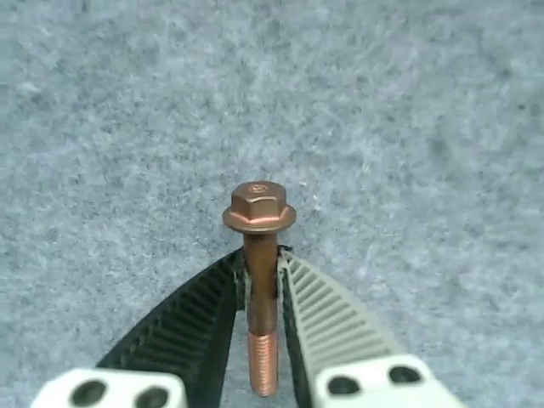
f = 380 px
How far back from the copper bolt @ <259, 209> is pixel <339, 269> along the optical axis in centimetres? ~3.0 cm
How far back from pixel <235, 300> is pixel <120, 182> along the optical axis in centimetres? ~2.8 cm
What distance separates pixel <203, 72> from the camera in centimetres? ~12.4 cm
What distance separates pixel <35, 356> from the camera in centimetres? ~17.5 cm
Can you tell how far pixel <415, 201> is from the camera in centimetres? ~12.6 cm
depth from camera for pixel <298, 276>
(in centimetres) ~11.1 cm
